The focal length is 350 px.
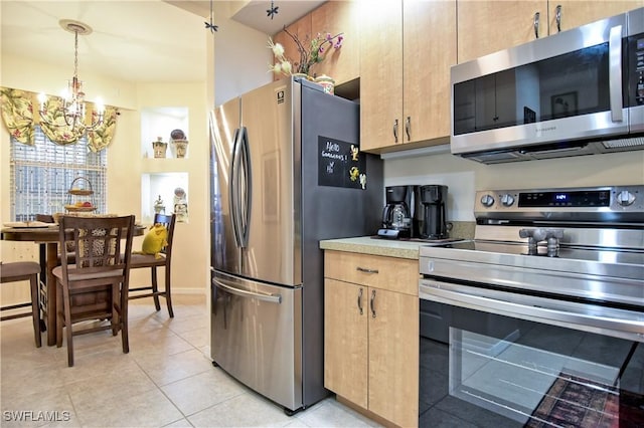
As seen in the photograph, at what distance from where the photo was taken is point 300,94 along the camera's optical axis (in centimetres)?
182

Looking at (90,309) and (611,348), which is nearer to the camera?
(611,348)

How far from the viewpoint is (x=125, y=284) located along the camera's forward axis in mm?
2818

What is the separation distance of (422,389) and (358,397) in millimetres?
394

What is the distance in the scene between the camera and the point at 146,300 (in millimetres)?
4176

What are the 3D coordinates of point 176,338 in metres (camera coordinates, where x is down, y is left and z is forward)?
(1.07, 1.25, 2.99)

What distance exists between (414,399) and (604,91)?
1422mm

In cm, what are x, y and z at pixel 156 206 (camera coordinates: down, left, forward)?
(-10, 222, 468)

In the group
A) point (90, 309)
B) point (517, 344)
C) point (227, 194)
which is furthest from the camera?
point (90, 309)

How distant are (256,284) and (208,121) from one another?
4.00 feet

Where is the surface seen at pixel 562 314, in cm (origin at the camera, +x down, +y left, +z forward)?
(32, -77, 112)

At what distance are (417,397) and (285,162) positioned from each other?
4.18 ft

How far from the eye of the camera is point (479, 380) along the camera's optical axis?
135cm

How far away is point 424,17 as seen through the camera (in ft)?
5.84

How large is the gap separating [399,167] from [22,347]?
10.6 feet

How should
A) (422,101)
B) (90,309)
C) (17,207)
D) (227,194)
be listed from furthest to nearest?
1. (17,207)
2. (90,309)
3. (227,194)
4. (422,101)

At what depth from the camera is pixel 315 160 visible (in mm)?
1889

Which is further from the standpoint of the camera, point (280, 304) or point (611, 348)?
point (280, 304)

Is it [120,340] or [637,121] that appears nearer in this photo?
[637,121]

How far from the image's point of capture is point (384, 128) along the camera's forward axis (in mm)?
1964

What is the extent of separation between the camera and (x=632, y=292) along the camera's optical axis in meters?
1.01

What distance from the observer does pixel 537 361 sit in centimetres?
120

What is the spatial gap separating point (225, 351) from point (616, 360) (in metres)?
1.98
